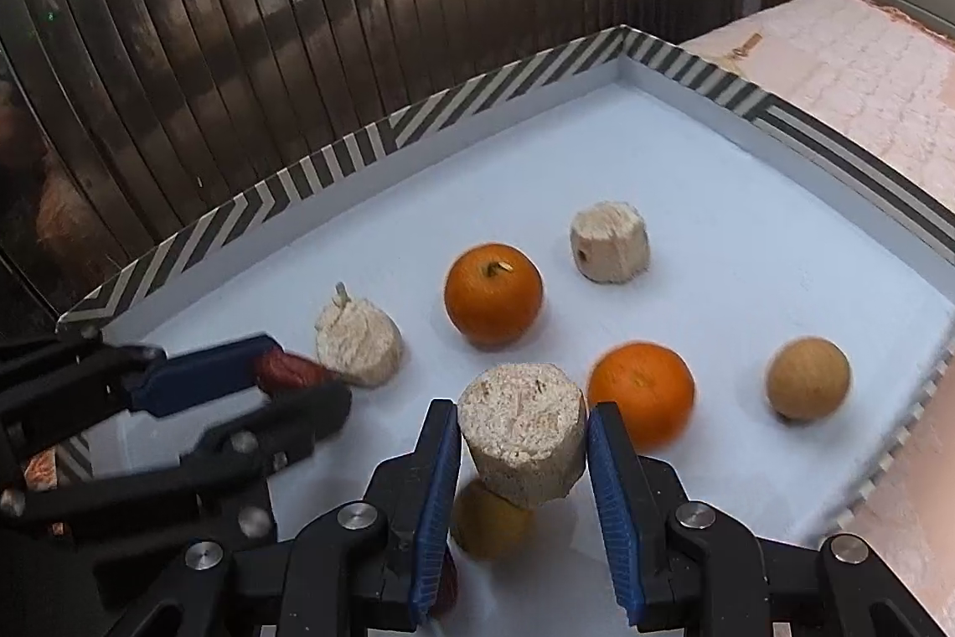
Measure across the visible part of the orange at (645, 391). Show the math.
Actual span ≈ 3.0 cm
Edges: (605, 354), (684, 426)
Apparent span = √((684 − 605)² + (426 − 354)²) = 107 px
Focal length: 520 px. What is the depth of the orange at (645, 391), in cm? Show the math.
Distance = focal length × actual span / apparent span = 520 × 3.0 / 107 = 14.6 cm
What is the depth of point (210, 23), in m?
0.24
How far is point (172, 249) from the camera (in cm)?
18.3
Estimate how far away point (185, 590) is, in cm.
5.4
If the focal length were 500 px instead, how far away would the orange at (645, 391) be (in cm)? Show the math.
Distance = focal length × actual span / apparent span = 500 × 3.0 / 107 = 14.0 cm
